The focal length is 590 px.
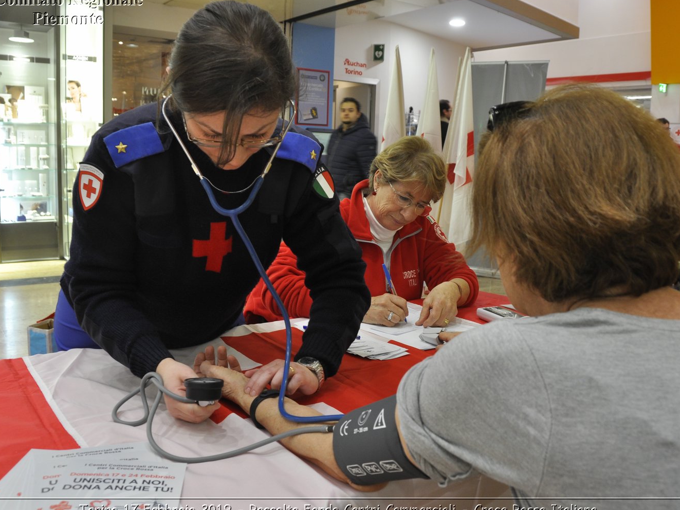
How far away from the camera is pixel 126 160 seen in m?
1.14

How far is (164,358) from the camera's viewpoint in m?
1.10

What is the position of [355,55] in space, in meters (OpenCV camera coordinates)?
(0.23, -2.88, 8.50)

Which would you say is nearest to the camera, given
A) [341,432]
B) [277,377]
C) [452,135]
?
[341,432]

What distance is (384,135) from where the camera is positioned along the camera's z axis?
5.38 m

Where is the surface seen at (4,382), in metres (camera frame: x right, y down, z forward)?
(-0.65, 0.25, 1.14)

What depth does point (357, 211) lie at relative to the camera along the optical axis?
215 centimetres

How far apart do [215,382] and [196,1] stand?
6783 mm

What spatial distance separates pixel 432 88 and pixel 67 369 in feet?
15.4

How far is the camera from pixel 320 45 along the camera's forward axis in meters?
7.90

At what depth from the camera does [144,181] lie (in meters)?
1.16

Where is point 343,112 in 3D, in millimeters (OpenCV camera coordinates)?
(36, -1418, 5841)

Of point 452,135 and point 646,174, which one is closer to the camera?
point 646,174

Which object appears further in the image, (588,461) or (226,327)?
(226,327)

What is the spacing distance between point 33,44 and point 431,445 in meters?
6.60

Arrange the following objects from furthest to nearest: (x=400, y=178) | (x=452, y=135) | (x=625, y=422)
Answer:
1. (x=452, y=135)
2. (x=400, y=178)
3. (x=625, y=422)

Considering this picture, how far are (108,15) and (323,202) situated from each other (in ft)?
19.9

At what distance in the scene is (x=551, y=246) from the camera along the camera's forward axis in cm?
71

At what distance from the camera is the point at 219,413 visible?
1.09 metres

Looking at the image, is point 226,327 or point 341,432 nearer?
point 341,432

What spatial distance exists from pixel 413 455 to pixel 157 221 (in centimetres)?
71

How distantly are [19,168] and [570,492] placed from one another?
651 centimetres

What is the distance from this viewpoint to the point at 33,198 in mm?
6159
